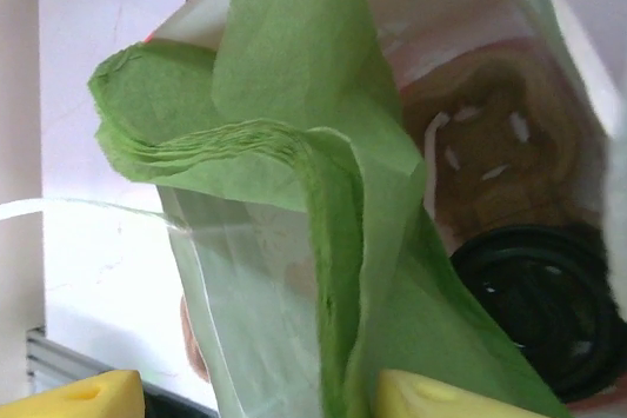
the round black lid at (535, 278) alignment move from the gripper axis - 5 inches to the right and 2 inches down
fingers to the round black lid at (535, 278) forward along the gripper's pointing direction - 5 inches
